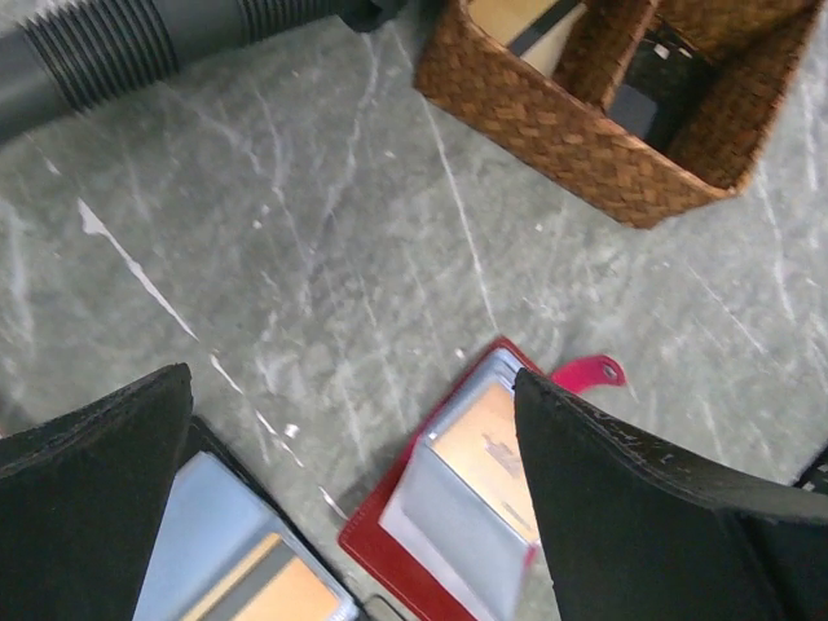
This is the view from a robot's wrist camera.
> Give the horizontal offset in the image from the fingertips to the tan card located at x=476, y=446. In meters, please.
right 0.065
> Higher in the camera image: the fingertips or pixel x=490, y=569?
The fingertips.
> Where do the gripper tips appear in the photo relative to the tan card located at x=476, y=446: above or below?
Above.
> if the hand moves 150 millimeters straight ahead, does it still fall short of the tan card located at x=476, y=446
No.
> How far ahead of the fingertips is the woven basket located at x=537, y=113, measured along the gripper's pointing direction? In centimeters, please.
20.2
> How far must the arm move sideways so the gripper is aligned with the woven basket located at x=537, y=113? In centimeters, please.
right 9.5
